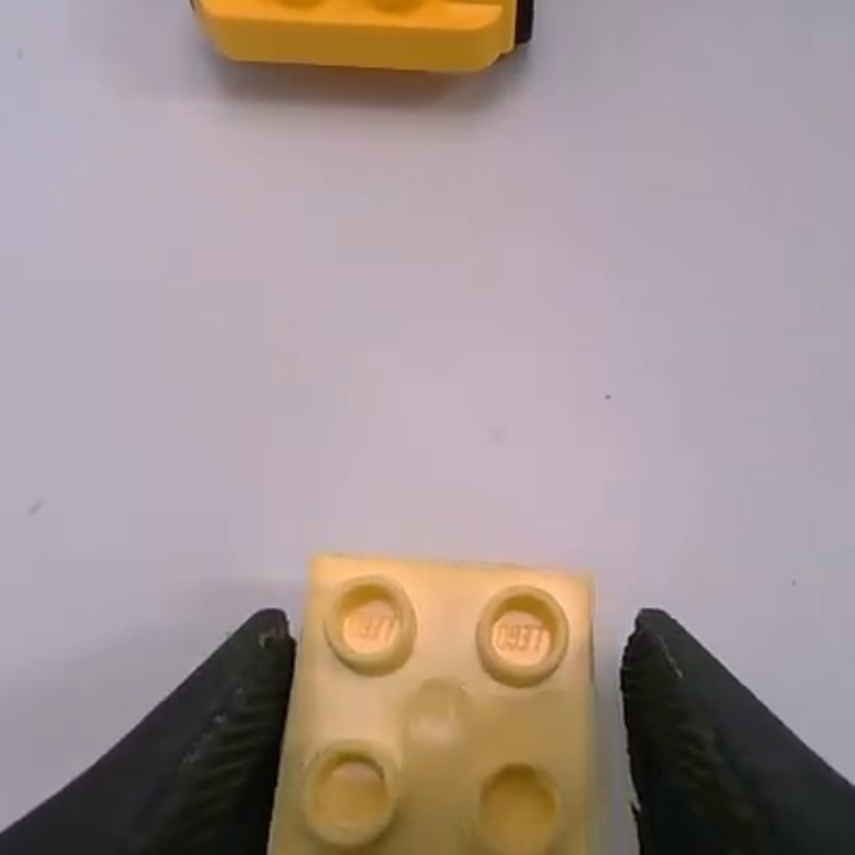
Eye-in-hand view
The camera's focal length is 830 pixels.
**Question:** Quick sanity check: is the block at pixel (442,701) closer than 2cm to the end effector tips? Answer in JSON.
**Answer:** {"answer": true}

